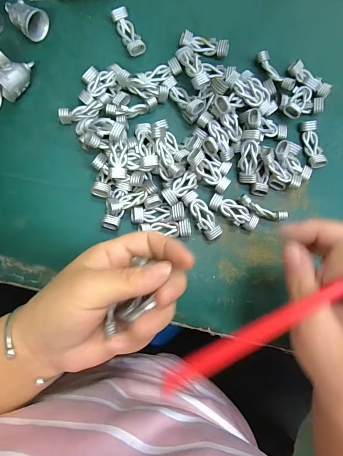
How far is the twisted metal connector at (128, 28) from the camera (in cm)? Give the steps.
Edge pixels: (115, 8), (140, 55)
Physical size ≈ 4.9 cm
Size in pixels = sqrt((140 - 115)^2 + (55 - 8)^2) = 53 px
Focal length ≈ 310 px
Depth = focal length * physical size / size in pixels = 310 * 4.9 / 53 = 28.7 cm
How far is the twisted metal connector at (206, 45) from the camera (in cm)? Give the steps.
Edge pixels: (179, 38), (228, 51)
Physical size ≈ 4.7 cm
Size in pixels = sqrt((228 - 179)^2 + (51 - 38)^2) = 51 px
Depth = focal length * physical size / size in pixels = 310 * 4.7 / 51 = 28.6 cm
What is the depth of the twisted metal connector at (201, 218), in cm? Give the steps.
Edge pixels: (188, 191), (215, 239)
Physical size ≈ 4.9 cm
Size in pixels = sqrt((215 - 188)^2 + (239 - 191)^2) = 55 px
Depth = focal length * physical size / size in pixels = 310 * 4.9 / 55 = 27.6 cm
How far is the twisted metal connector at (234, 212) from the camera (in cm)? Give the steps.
Edge pixels: (210, 199), (256, 226)
Physical size ≈ 4.8 cm
Size in pixels = sqrt((256 - 210)^2 + (226 - 199)^2) = 53 px
Depth = focal length * physical size / size in pixels = 310 * 4.8 / 53 = 28.1 cm
